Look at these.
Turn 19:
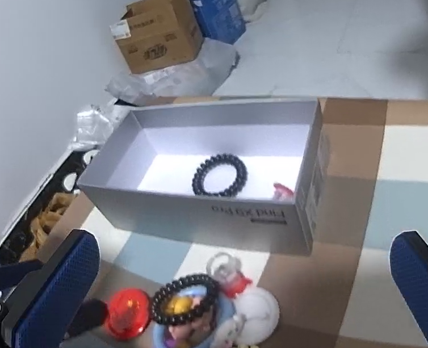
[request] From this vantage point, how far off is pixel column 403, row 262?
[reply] Looking through the camera, pixel column 403, row 262 is about 3.6 inches away.
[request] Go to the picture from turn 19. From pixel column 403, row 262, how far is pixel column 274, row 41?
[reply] Going straight from pixel column 403, row 262 to pixel column 274, row 41 covers 53.4 inches.
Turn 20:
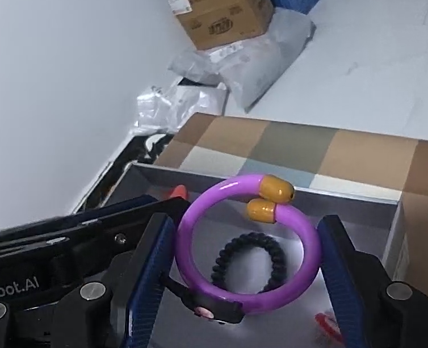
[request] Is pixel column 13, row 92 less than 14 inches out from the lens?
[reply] no
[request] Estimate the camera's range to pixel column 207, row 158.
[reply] In camera coordinates, pixel column 207, row 158 has a depth of 12.0 inches.
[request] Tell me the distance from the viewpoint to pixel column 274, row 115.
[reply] The distance from the camera to pixel column 274, row 115 is 37.3 inches.
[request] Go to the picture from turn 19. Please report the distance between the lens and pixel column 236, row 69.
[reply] From the lens, pixel column 236, row 69 is about 49.9 inches away.
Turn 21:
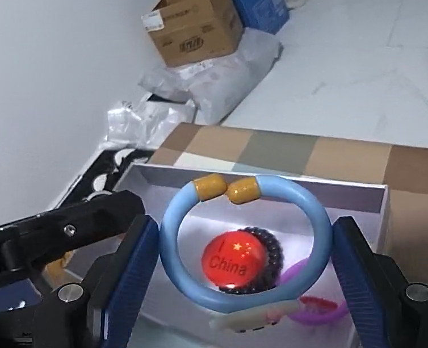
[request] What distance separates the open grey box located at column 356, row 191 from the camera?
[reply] Looking through the camera, the open grey box located at column 356, row 191 is about 6.5 inches away.
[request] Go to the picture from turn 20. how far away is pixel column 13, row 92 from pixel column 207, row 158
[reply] The distance from pixel column 207, row 158 to pixel column 13, row 92 is 31.1 inches.
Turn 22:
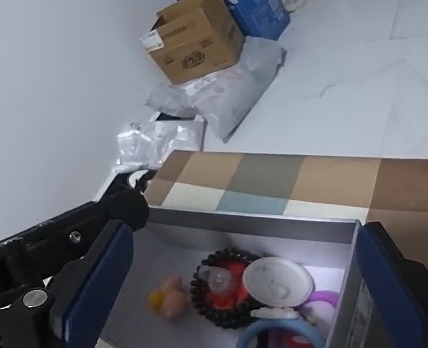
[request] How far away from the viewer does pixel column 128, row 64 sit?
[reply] The camera is separated from pixel column 128, row 64 by 44.0 inches.
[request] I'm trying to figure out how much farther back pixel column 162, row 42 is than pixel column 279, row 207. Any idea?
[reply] The depth of pixel column 162, row 42 minus the depth of pixel column 279, row 207 comes out to 31.2 inches.
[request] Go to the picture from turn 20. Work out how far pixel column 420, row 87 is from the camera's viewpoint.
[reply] The distance between the lens and pixel column 420, row 87 is 28.8 inches.
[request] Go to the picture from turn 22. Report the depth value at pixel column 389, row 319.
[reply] Judging by eye, pixel column 389, row 319 is 3.1 inches from the camera.
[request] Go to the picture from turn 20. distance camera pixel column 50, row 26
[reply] The z-distance from the camera to pixel column 50, row 26 is 33.6 inches.
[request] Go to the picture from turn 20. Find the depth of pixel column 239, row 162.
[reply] The depth at pixel column 239, row 162 is 11.0 inches.
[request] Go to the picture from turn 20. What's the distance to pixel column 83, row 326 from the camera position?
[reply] The camera is separated from pixel column 83, row 326 by 2.7 inches.
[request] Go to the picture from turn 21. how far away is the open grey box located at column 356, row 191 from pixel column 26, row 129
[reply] The open grey box located at column 356, row 191 lies at a distance from pixel column 26, row 129 of about 38.3 inches.
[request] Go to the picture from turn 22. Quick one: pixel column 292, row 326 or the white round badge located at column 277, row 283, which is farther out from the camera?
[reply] Of the pair the white round badge located at column 277, row 283 and pixel column 292, row 326, the one farther out is the white round badge located at column 277, row 283.
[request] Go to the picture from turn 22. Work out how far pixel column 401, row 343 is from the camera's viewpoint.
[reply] Along the camera's viewing axis, pixel column 401, row 343 is 2.7 inches out.
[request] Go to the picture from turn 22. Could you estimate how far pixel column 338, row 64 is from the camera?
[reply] Pixel column 338, row 64 sits 39.3 inches from the camera.
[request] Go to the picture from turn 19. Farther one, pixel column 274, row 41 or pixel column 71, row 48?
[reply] Comparing how far pixel column 274, row 41 and pixel column 71, row 48 are from the camera, the farther is pixel column 274, row 41.
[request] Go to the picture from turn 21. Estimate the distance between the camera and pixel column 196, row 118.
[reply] Pixel column 196, row 118 sits 44.2 inches from the camera.
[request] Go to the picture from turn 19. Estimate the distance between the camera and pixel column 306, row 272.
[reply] Pixel column 306, row 272 is at a depth of 8.7 inches.
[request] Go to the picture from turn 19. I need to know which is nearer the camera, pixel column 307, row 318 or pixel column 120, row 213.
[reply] Looking at pixel column 307, row 318 and pixel column 120, row 213, what sits nearer the lens is pixel column 307, row 318.
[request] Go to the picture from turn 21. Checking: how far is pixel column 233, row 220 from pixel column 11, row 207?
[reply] Straight-line distance, pixel column 233, row 220 to pixel column 11, row 207: 35.5 inches.
